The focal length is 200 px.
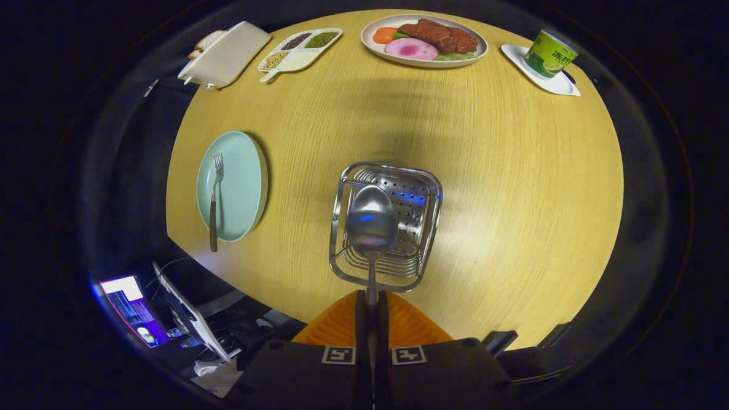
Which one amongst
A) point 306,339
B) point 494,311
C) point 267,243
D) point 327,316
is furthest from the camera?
point 267,243

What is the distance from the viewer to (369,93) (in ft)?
0.79

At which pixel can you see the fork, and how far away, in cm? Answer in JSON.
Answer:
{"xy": [215, 198], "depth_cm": 30.9}

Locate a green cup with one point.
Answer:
(549,53)

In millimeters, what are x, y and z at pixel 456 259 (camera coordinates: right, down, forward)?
(111, 75, 217)

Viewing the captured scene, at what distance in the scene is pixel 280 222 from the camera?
278 mm

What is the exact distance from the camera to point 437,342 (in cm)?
6.6

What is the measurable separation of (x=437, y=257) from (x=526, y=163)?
184 millimetres

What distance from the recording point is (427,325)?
84 mm

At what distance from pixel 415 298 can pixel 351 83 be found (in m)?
0.36

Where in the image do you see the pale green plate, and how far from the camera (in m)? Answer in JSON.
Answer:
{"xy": [244, 182], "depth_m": 0.289}

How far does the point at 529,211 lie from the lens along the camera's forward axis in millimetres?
193

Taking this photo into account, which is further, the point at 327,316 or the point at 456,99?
the point at 456,99

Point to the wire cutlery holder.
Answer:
(345, 195)

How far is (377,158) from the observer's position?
24.0cm

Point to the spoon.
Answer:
[372, 222]

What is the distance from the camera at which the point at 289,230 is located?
10.82 inches

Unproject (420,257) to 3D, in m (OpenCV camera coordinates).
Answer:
(0.065, 0.071, 0.222)

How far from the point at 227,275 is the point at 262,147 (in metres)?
0.30

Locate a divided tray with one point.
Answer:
(298,50)

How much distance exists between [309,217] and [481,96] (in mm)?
308

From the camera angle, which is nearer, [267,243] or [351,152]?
[351,152]

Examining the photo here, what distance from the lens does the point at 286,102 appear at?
27.5cm
